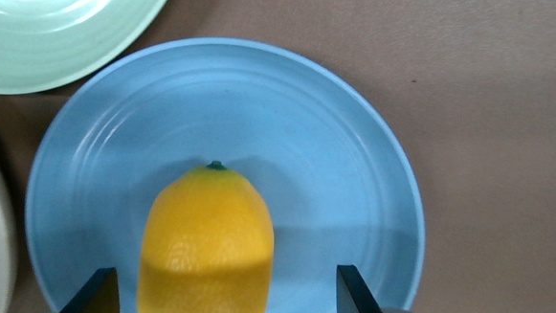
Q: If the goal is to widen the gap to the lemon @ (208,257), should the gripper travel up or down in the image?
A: down
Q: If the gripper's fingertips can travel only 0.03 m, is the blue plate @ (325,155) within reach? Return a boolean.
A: false
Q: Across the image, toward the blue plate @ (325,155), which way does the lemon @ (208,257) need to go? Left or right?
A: right
